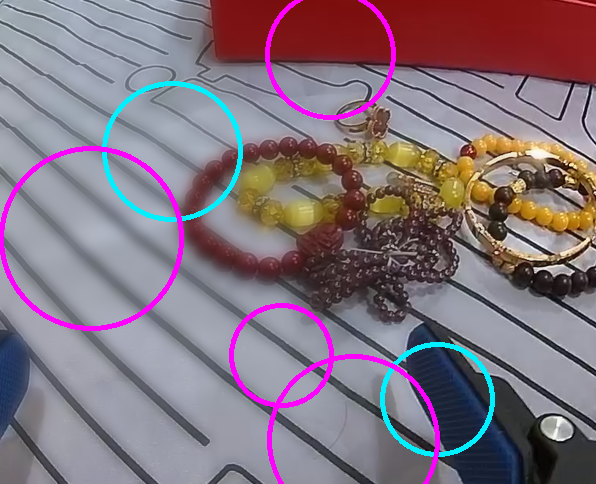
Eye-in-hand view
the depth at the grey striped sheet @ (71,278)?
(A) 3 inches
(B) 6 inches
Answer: B
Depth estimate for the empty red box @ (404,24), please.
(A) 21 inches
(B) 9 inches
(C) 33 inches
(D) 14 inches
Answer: B
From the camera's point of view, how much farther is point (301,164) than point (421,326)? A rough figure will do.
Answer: 3 inches
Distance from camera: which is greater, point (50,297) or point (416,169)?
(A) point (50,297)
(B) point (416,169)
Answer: B
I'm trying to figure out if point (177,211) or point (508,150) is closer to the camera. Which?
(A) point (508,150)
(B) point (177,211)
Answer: B
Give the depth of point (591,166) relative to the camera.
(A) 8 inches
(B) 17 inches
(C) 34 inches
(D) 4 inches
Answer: A
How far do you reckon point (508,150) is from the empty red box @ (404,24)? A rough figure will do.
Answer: 3 inches
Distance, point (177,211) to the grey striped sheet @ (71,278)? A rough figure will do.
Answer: 2 inches
